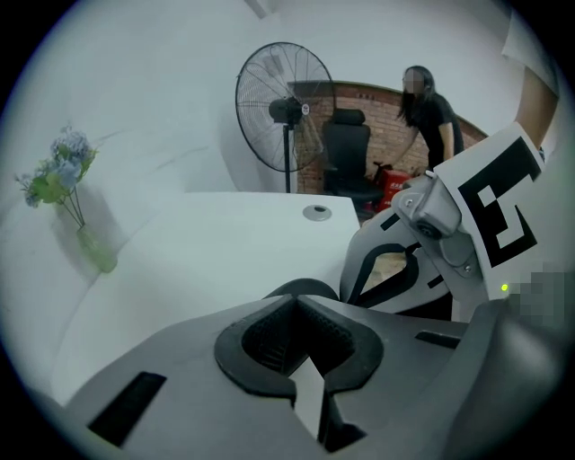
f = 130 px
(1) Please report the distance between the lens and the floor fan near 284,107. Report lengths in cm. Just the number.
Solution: 61.6
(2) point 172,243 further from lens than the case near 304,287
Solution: yes
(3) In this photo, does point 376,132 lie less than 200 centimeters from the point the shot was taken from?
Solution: yes
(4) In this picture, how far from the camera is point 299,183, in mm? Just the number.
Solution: 1763
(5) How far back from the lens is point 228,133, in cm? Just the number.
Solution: 62.6
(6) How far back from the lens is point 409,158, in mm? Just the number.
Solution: 1270
